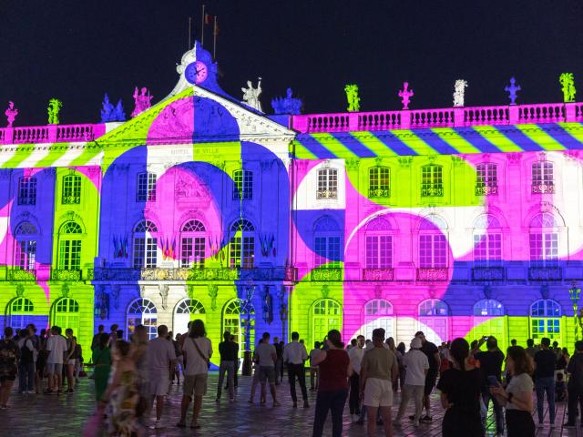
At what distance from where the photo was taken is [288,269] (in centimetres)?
4234

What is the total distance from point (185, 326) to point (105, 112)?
11.2m

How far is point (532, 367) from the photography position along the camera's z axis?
970 cm

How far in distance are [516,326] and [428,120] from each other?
1036 centimetres

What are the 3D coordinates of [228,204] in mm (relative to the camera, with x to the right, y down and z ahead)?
(-2926, -653, 43594)

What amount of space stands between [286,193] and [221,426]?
26543 millimetres

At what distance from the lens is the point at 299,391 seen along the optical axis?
28.1 meters

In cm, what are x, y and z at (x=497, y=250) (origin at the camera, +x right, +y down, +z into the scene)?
(900, 141, 4112)

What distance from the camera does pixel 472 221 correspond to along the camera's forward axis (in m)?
41.5

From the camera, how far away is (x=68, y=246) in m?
45.4

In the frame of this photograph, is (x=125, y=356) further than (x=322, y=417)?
No

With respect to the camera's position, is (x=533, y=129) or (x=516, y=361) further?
(x=533, y=129)

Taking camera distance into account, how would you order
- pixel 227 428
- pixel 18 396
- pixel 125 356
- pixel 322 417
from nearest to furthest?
pixel 125 356 → pixel 322 417 → pixel 227 428 → pixel 18 396

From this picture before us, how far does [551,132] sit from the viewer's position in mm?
41312

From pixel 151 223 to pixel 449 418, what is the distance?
35.7 m

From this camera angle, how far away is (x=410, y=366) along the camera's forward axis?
1758 cm

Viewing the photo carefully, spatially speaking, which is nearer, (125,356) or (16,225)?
(125,356)

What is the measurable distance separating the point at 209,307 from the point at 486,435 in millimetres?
27411

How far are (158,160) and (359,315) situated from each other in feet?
39.3

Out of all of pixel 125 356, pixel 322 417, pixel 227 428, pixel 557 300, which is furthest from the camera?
pixel 557 300

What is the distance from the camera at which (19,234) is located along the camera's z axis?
4597 centimetres

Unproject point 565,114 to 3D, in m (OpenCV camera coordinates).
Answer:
(11.97, -4.56, 41.25)

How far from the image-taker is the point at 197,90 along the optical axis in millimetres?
43844
